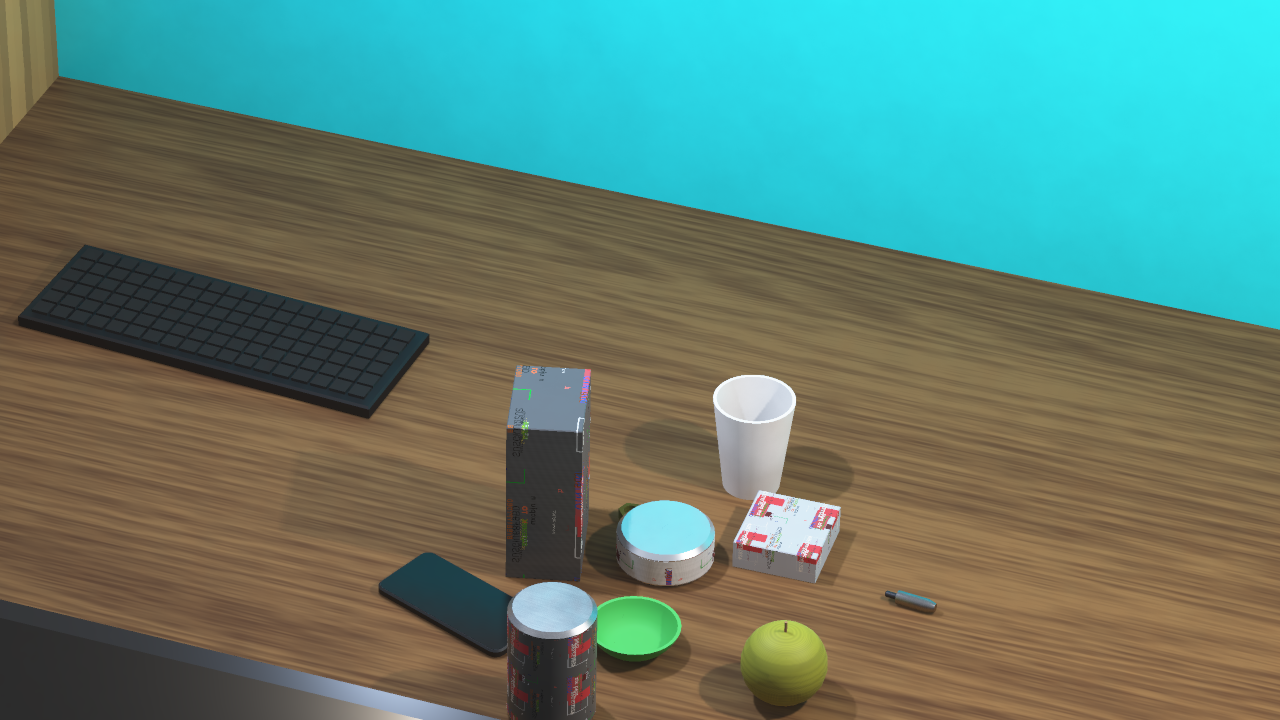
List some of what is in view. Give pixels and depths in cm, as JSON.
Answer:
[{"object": "box", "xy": [547, 472], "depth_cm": 392.9}, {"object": "plug", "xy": [912, 601], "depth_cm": 396.6}]

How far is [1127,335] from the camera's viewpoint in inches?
169.83

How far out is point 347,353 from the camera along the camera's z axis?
13.904ft

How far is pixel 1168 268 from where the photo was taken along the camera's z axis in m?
4.33

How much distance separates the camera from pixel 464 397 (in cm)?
421.2

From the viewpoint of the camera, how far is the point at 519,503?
12.960 feet

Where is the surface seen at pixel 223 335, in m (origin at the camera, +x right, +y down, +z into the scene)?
(-0.382, -0.022, 4.255)

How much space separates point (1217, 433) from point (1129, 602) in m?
0.27

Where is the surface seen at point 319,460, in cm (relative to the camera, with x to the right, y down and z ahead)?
(-28.6, 9.0, 413.0)

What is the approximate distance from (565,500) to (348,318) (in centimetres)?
42.5

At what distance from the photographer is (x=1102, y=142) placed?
14.035 feet

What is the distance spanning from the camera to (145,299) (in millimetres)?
4300

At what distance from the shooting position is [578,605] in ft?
12.44

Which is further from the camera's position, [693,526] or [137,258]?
[137,258]

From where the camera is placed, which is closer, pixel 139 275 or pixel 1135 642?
pixel 1135 642

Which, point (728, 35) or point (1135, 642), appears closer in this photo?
point (1135, 642)

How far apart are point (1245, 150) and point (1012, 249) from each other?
10.36 inches

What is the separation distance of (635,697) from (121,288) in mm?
740
